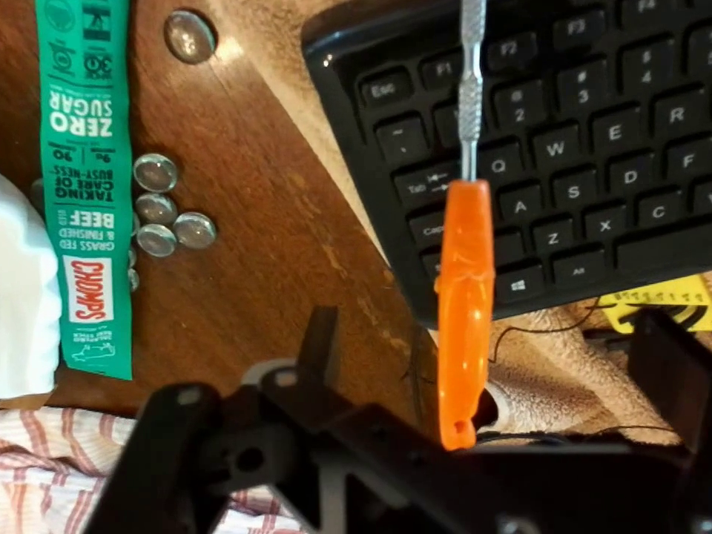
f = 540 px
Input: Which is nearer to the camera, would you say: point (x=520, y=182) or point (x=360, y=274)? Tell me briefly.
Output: Going with point (x=520, y=182).
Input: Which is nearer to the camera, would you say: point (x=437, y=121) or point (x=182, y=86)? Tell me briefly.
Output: Going with point (x=437, y=121).
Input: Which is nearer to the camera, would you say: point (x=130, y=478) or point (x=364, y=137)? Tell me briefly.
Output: Going with point (x=130, y=478).
